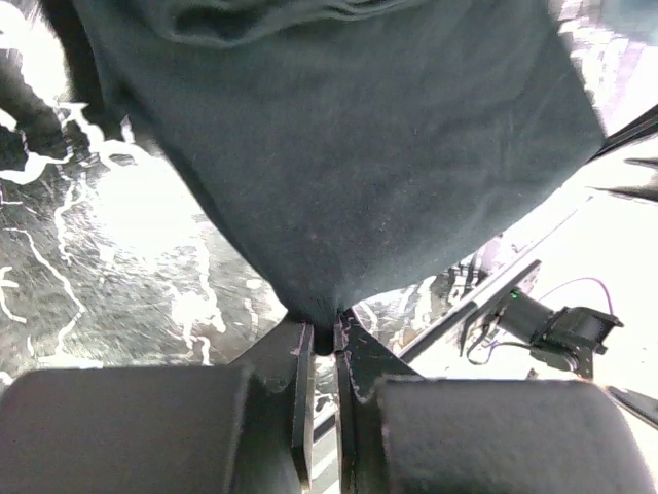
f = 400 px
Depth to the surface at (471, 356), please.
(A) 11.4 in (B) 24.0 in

B

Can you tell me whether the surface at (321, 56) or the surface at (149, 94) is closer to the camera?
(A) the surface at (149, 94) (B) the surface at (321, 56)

A

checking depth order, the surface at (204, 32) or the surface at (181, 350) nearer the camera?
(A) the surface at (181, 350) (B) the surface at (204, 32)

B

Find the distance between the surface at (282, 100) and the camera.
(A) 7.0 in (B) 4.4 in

A

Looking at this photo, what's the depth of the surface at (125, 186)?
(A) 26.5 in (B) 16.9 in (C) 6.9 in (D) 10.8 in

C

